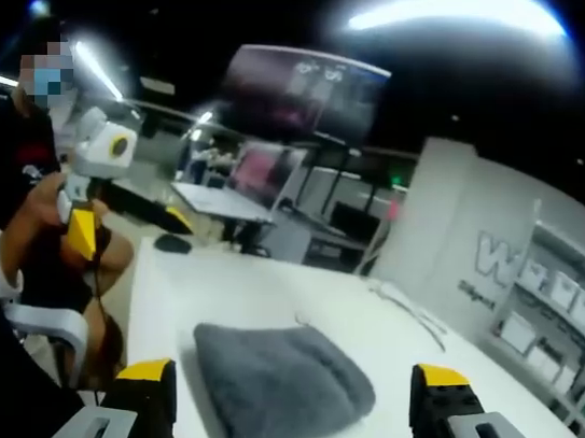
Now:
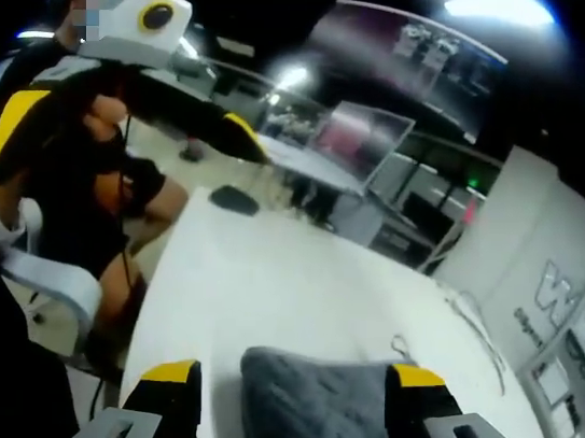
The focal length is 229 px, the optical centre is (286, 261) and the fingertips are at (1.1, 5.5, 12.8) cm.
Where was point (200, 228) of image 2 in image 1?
[153, 270]
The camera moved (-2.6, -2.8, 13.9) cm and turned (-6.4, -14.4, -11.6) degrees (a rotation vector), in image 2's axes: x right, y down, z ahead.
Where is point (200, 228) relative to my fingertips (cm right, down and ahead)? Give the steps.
In image 1: (153, 270)
Lens distortion: too large to triangulate
Depth by eye ≈ 32.6 cm
Right of the camera ≈ -12.9 cm
Down from the camera ≈ -5.0 cm
Offset = (right, down, depth) - fingertips = (-12.9, -5.0, 32.6) - (1.1, 5.5, 12.8) = (-14.0, -10.5, 19.8) cm
If I closed now, would that point be between the fingertips? no
